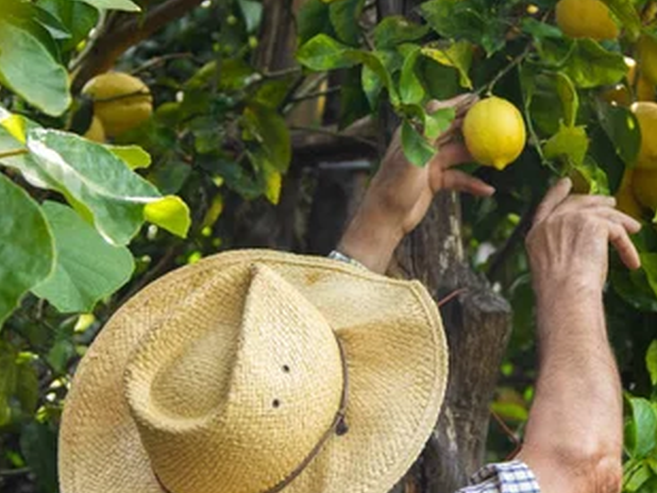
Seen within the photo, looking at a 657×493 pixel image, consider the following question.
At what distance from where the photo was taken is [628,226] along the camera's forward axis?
175 cm

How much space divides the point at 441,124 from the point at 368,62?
109 millimetres

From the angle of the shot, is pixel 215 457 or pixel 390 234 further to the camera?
pixel 390 234

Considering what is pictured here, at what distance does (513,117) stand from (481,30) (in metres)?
0.12

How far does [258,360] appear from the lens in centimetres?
150

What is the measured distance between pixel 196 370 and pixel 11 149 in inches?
31.1

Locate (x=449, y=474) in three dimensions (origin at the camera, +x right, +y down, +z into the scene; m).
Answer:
(0.15, 0.27, 1.84)

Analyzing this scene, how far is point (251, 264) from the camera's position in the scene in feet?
5.61

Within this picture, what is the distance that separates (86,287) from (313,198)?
2026 mm

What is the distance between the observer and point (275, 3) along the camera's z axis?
292 centimetres

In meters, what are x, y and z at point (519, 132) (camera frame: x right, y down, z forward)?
(0.21, -0.13, 1.68)

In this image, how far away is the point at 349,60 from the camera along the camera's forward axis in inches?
68.0

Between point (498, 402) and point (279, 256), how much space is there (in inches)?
38.9

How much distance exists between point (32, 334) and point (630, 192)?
0.97 metres

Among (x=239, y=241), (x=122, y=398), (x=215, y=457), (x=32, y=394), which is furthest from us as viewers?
(x=239, y=241)

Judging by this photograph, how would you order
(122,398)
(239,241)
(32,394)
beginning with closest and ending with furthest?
(122,398) → (32,394) → (239,241)

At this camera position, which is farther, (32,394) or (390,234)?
(32,394)

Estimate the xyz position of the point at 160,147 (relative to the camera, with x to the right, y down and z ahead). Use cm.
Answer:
(-25, -15, 228)

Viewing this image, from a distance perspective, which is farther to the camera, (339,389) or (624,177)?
(624,177)

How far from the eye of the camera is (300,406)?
5.01 feet

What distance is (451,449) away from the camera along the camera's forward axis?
1.85m

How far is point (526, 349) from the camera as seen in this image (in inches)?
106

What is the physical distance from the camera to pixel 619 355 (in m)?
2.22
